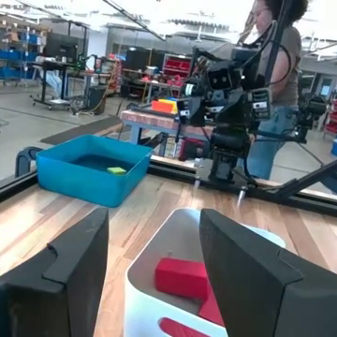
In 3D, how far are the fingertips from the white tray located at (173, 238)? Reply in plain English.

The gap from the gripper tips to the white tray located at (173, 238) is around 31.6 centimeters.

